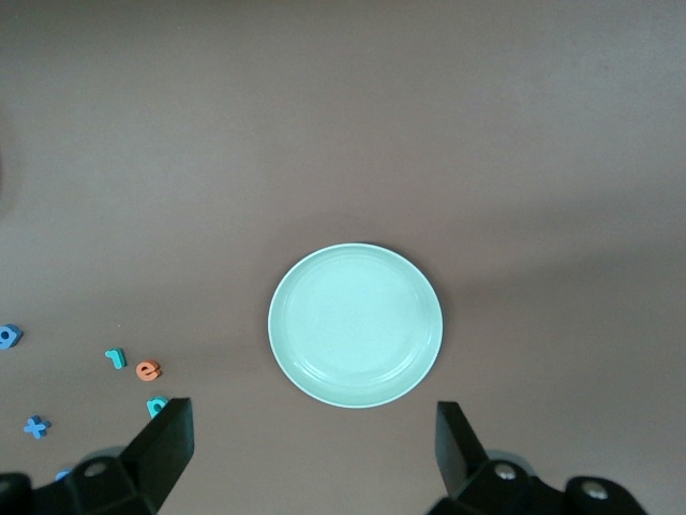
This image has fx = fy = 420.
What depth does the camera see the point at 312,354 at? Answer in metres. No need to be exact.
roughly 0.50m
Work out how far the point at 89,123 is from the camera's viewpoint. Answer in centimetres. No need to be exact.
roughly 46cm
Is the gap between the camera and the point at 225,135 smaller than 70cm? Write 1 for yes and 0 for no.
1
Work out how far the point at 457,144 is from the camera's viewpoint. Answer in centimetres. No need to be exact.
roughly 44cm
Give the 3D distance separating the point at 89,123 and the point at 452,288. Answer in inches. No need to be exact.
roughly 18in
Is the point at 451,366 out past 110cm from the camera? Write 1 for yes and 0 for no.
0
